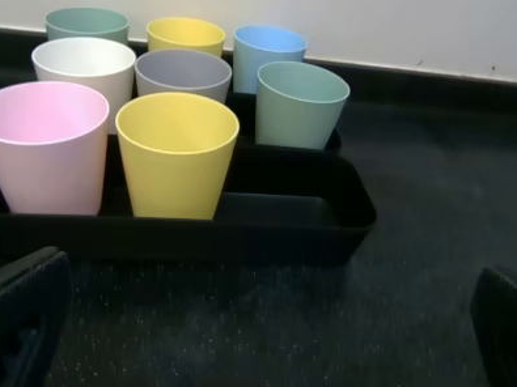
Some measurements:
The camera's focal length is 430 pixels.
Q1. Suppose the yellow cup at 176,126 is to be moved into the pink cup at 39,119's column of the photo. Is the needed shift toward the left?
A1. Yes.

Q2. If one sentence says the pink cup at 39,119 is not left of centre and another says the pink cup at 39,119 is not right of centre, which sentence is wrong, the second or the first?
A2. The first.

